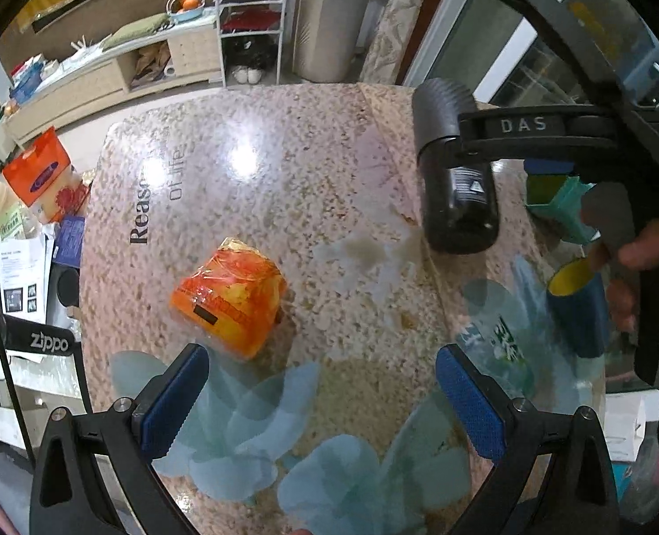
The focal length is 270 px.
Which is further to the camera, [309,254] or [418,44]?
[418,44]

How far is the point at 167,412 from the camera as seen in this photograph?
69mm

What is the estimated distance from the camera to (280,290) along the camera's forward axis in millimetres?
174

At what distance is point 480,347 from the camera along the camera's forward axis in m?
0.161

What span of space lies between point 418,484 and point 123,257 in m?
0.333

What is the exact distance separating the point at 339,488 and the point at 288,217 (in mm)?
234

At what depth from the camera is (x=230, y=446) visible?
16.6 cm

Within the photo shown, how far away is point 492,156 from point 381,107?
22.3 cm

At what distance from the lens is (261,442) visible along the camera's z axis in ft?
0.563

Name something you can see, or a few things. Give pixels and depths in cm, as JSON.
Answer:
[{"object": "green tissue pack", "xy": [501, 347], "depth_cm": 15.8}, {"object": "orange packet", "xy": [230, 302], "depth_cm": 13.7}]

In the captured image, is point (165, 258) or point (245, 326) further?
point (165, 258)

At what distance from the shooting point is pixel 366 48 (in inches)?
46.18

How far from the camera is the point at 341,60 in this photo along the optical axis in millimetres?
1193

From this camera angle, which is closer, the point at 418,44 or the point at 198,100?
the point at 198,100

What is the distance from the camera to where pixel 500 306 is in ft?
0.782

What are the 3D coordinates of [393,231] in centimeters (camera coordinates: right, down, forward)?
(5.8, -3.3, 24.0)

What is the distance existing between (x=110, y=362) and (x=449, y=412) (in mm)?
297

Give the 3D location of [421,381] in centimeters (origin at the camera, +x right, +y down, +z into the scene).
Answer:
(7.7, 9.6, 20.5)
